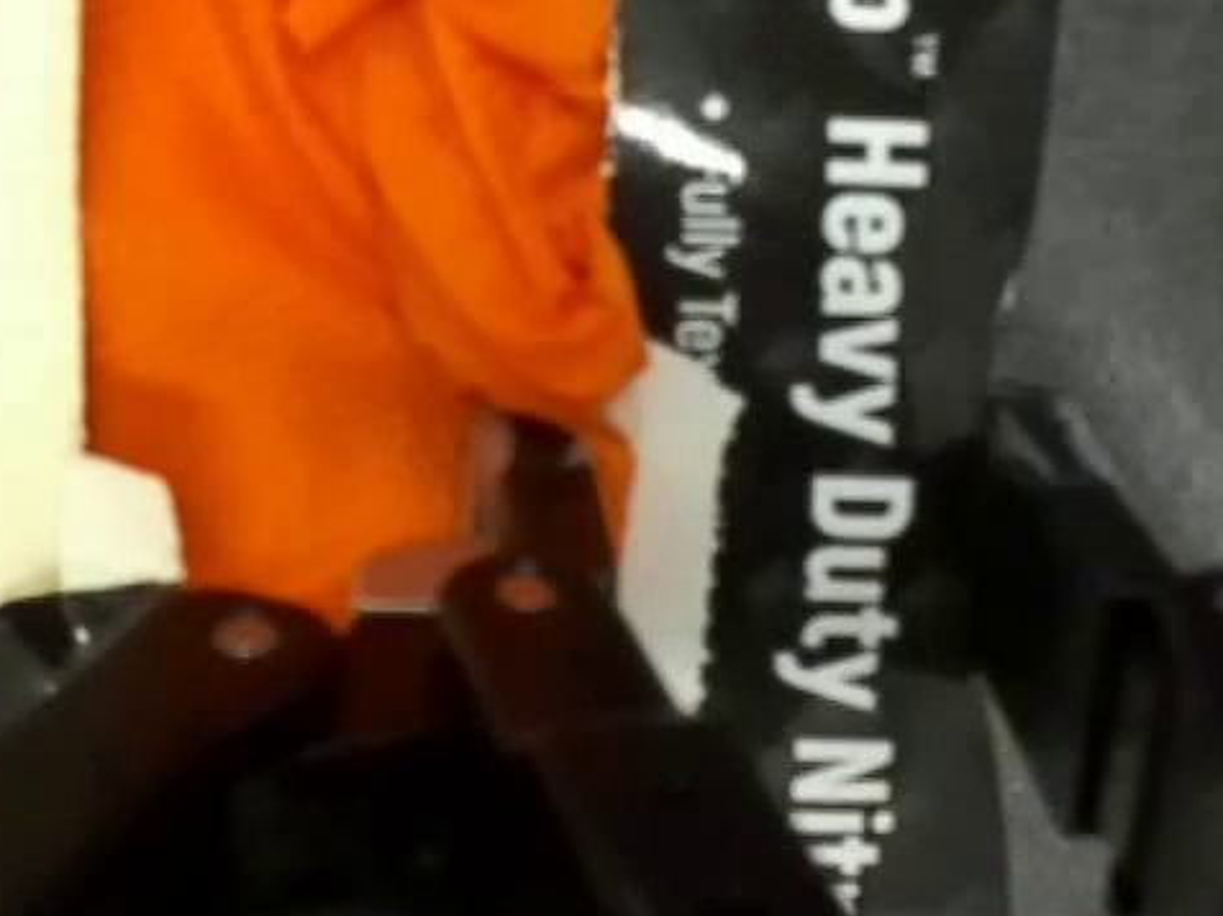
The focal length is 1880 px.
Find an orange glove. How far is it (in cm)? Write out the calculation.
Position in the image: (344, 52)
Edge pixels: (82, 96), (607, 83)
Size in the image = √((607 − 82)² + (96 − 83)²) = 525 px
Physical size ≈ 4.4 cm
Distance = focal length × physical size / size in the image = 1880 × 4.4 / 525 = 15.8 cm
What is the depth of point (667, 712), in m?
0.11
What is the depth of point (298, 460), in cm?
15.9
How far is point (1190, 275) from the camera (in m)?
0.31
